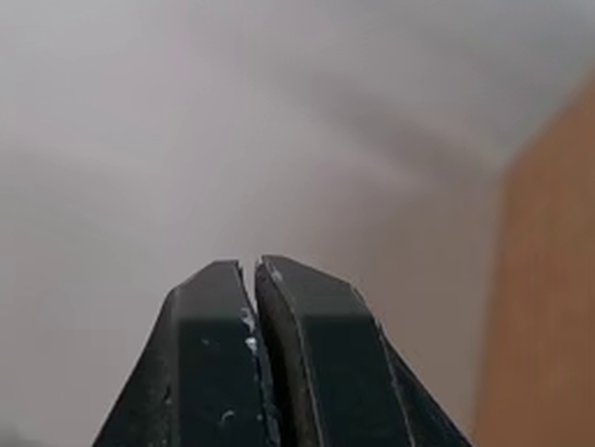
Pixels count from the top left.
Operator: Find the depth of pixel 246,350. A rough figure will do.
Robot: 7 cm
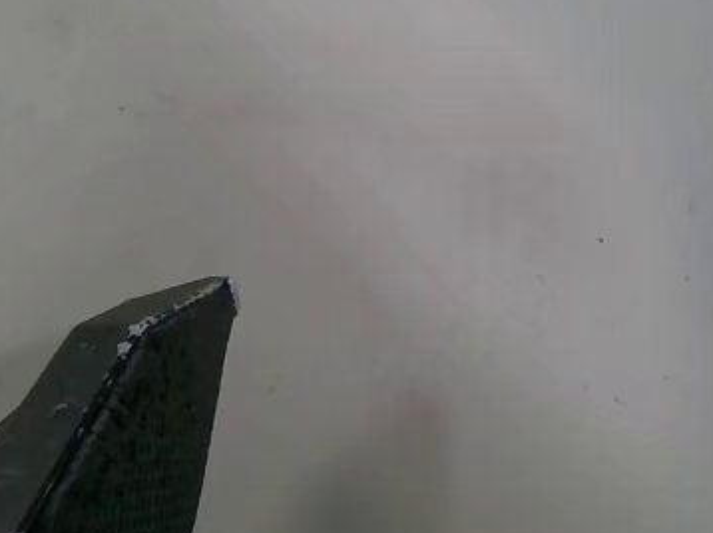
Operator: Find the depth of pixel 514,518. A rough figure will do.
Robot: 12 cm
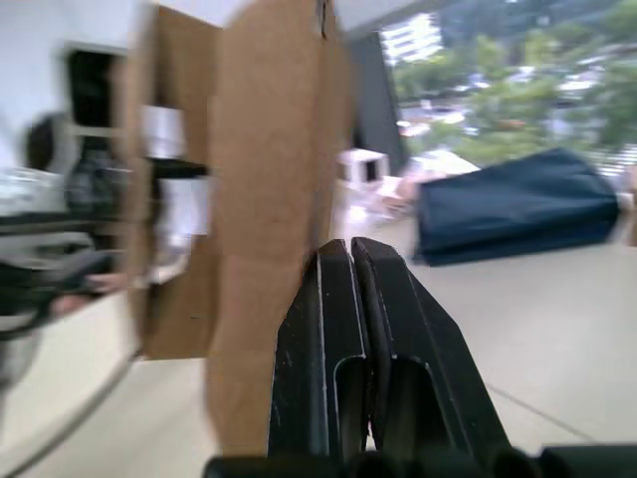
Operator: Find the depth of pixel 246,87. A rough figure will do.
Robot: 9 cm
